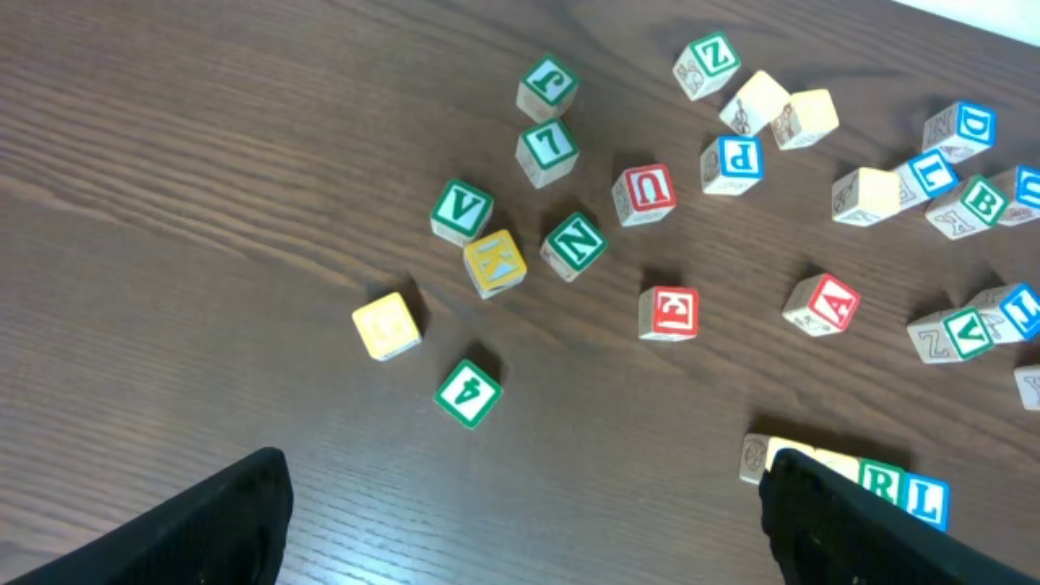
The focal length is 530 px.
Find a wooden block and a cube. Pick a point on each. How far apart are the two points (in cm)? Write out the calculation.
Wooden block: pixel (759, 99), depth ≈ 36.4 cm
Cube: pixel (546, 147), depth ≈ 34.0 cm
Gap across the image ≈ 15.4 cm
Depth gap = 36.4 - 34.0 = 2.4 cm
Straight-line distance = √(gap across the image² + depth gap²) = √(15.4² + 2.4²) = 15.6 cm
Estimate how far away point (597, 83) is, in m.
0.39
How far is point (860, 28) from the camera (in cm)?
42.4
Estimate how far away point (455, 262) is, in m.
0.35
